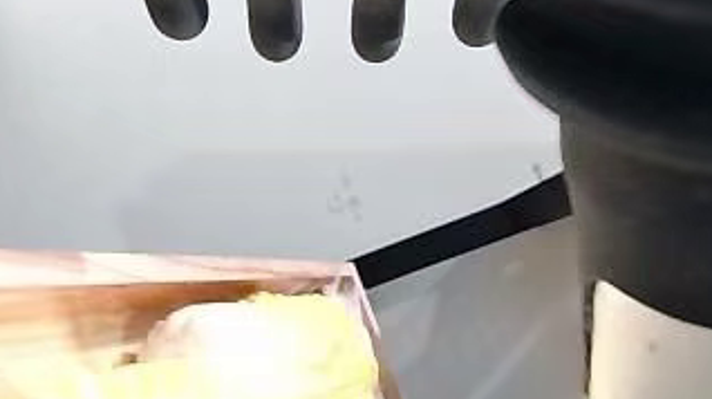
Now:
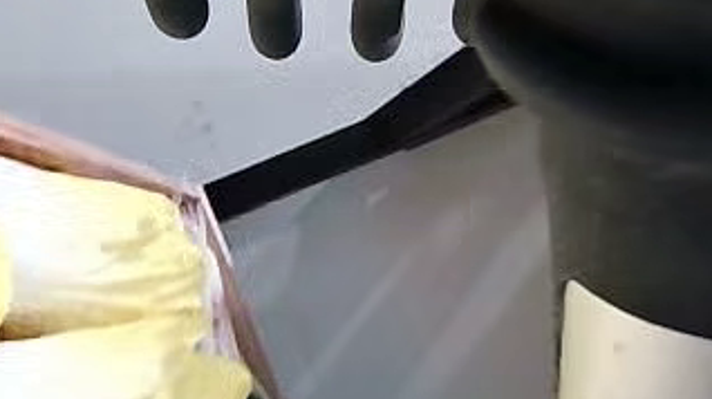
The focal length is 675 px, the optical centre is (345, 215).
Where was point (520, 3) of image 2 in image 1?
on the gripper
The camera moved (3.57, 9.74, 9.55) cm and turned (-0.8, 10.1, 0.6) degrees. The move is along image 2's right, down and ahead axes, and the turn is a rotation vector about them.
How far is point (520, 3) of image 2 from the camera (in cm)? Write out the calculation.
Match in image 1: it moves with the camera, so can't triangulate
Depth ≈ 6.4 cm
